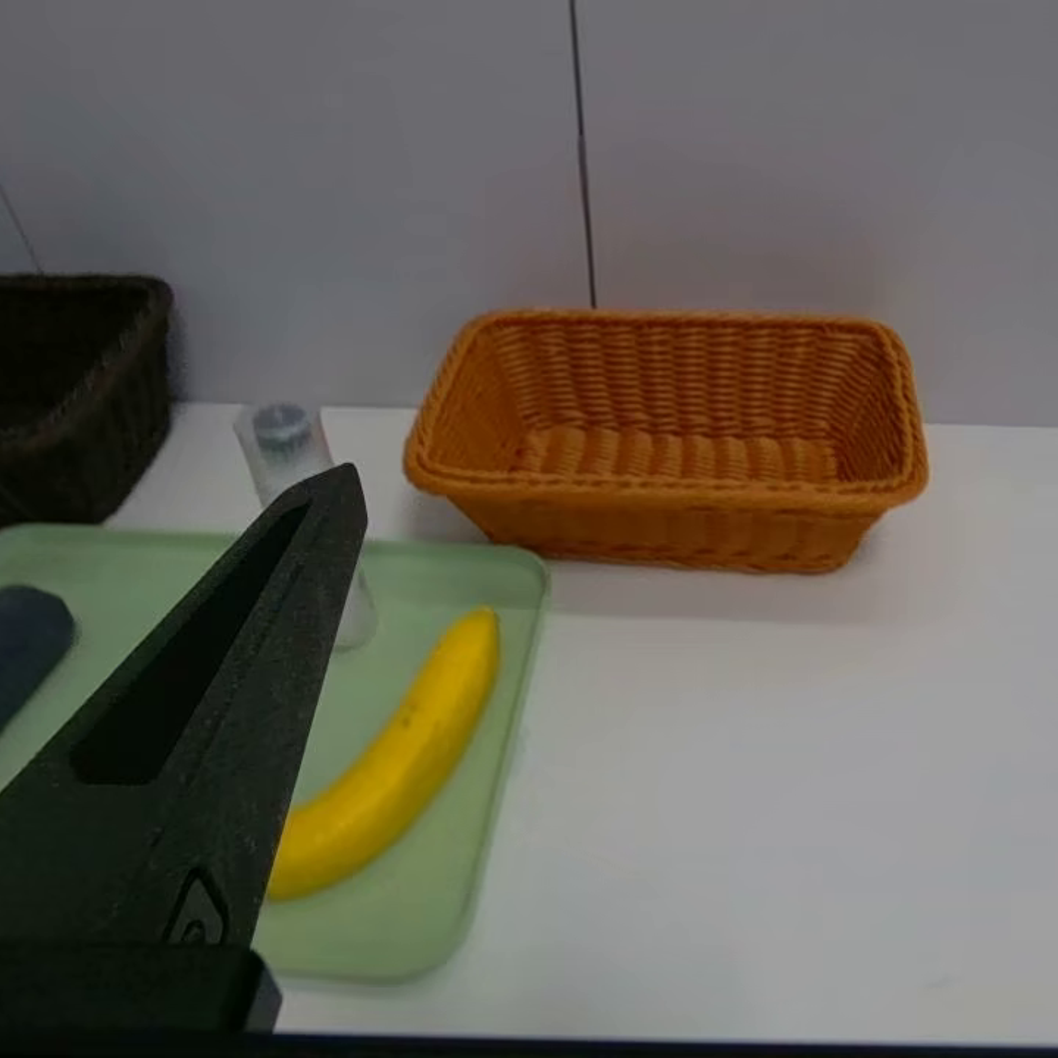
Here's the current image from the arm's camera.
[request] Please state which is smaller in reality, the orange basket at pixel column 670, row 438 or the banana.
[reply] the banana
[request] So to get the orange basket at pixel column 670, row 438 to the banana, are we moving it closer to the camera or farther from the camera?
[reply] closer
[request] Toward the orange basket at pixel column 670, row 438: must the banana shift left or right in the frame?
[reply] right
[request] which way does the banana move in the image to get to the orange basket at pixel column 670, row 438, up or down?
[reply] up
